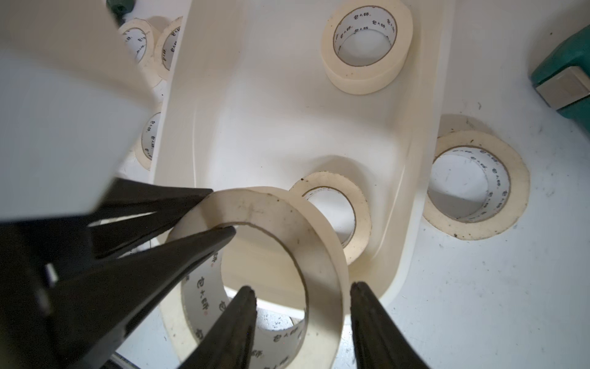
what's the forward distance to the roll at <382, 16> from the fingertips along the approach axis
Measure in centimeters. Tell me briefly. 28.5 cm ahead.
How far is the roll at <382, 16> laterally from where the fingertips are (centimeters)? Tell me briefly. Roughly 11.1 cm to the right for the roll at <382, 16>.
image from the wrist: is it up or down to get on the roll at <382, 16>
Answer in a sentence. The gripper should go up.
